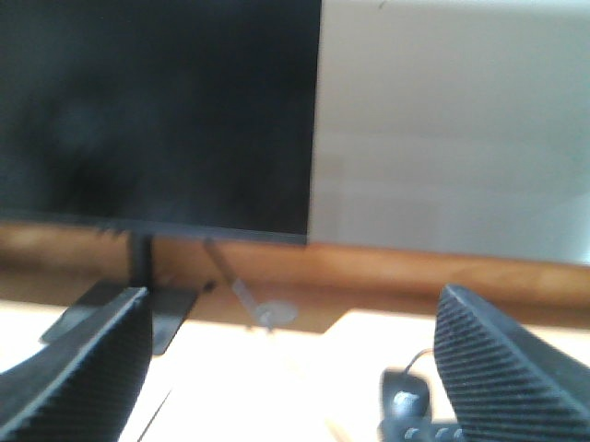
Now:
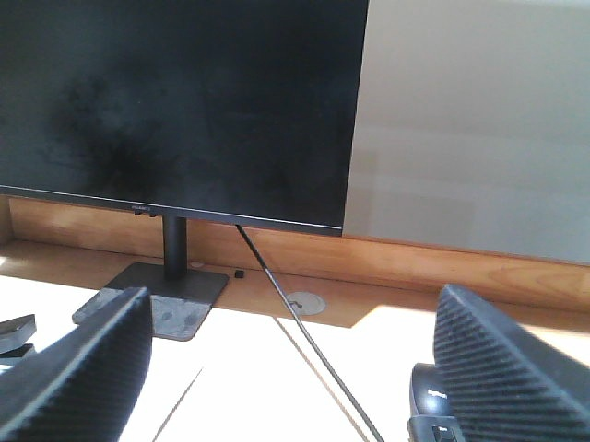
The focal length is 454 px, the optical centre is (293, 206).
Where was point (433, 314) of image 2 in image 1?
[402, 316]
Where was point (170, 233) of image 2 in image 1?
[135, 249]
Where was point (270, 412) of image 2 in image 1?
[243, 425]
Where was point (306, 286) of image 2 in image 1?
[277, 295]
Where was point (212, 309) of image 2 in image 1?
[183, 323]
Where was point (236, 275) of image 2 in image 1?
[206, 288]
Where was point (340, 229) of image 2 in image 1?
[307, 237]
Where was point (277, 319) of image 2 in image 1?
[249, 329]
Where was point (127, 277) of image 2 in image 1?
[94, 294]
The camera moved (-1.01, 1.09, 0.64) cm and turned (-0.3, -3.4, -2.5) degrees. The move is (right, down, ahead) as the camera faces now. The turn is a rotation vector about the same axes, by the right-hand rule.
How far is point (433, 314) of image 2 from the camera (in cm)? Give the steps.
Same point in image 1: (402, 316)
Lens distortion: small
With the camera's turn undone = (402, 316) rotated by (0.3, 3.4, 2.5) degrees = (426, 321)
Disparity in x = 426 - 433 = -7 px, too small to triangulate
Depth ≈ 71.4 cm
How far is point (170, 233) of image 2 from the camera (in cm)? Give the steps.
Same point in image 1: (135, 249)
Lens distortion: small
With the camera's turn undone = (135, 249) rotated by (0.3, 3.4, 2.5) degrees = (163, 240)
Disparity in x = 163 - 170 = -7 px, too small to triangulate
Depth ≈ 72.0 cm
